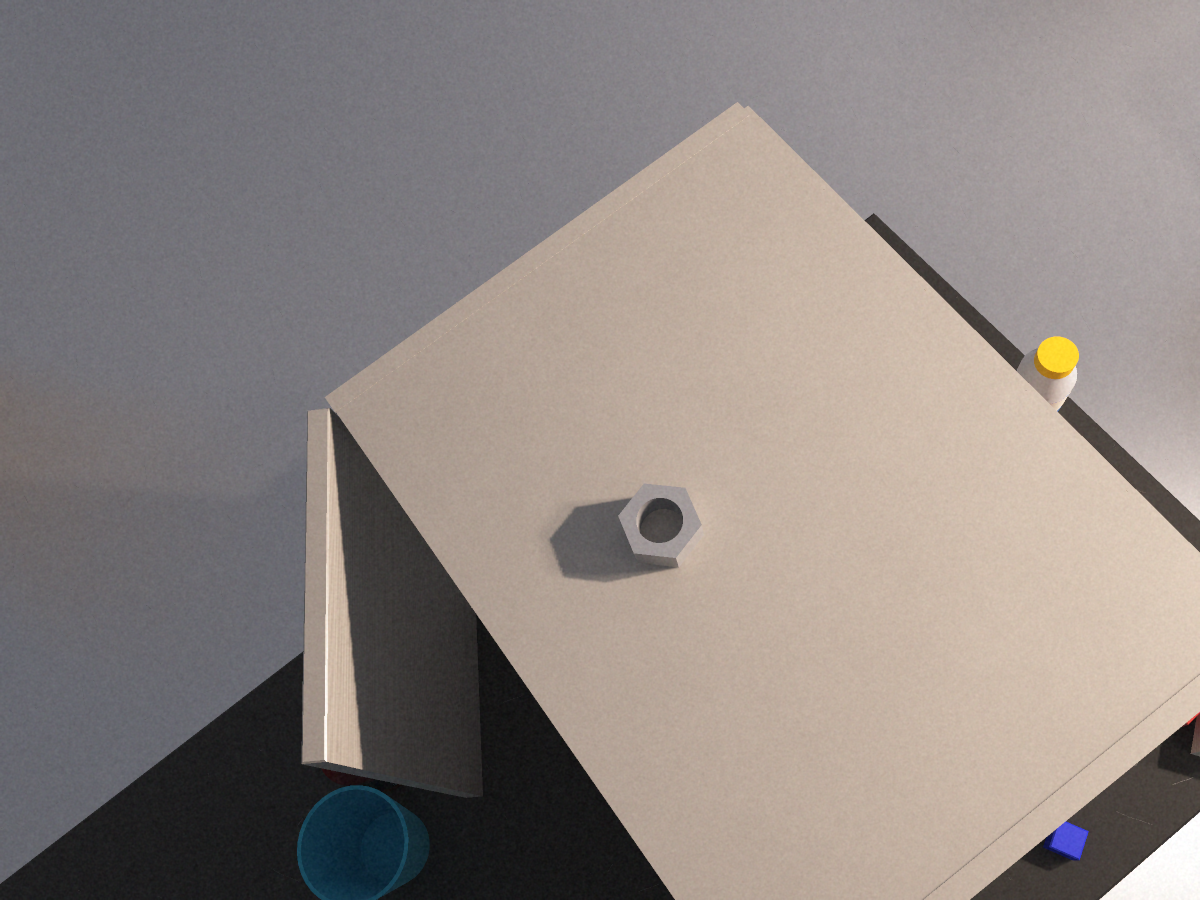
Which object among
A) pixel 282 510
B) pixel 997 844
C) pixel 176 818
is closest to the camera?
pixel 997 844

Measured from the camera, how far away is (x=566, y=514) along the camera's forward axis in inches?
24.54

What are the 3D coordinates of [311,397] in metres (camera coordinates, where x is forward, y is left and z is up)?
(1.847, 0.471, 0.086)

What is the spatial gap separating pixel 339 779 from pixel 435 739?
0.345 ft

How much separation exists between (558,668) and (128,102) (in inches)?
74.97

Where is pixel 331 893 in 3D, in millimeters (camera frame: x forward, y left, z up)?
(829, 197, -325)

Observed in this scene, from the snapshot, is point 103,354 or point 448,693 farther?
point 103,354

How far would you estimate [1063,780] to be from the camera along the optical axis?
1.779 feet

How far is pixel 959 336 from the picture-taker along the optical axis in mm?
626

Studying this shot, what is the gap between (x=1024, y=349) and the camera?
5.581 feet

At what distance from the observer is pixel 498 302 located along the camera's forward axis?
0.675 m

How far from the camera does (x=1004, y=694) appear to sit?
559mm

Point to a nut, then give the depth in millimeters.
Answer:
(654, 502), 604 millimeters

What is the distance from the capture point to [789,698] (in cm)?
57.3

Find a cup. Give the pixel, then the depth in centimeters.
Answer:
[360,845], 91.7 centimeters

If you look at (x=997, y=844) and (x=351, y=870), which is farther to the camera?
(x=351, y=870)

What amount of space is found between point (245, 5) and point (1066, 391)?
1826mm

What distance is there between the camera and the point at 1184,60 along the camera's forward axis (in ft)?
5.997

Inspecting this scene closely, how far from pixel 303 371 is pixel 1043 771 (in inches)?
59.94
